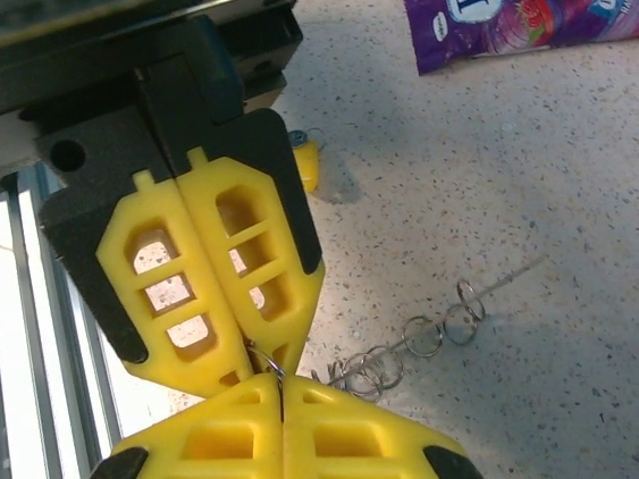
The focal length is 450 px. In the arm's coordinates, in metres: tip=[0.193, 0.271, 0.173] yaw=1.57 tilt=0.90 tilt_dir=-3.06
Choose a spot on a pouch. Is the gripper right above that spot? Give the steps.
Pouch: at (526, 2)
Spot straight below the gripper: (315, 424)
Error right in the picture: about 0.157 m
Error up in the picture: about 0.262 m
Picture right, in the arm's axes = (cos(yaw), sin(yaw)) = (cos(1.57), sin(1.57)) = (0.001, 1.000)
Picture up, in the arm's axes = (-sin(yaw), cos(yaw)) = (-1.000, 0.001)
Move = error right * picture right + error up * picture up = 0.157 * (0.001, 1.000) + 0.262 * (-1.000, 0.001) = (-0.262, 0.157) m
New position = tip + move = (0.193, 0.271) + (-0.262, 0.157) = (-0.069, 0.428) m
Length of the move = sqrt((-0.262)^2 + 0.157^2) = 0.305 m
Lined up (within 0.02 m)? 0.305 >= 0.02, so no
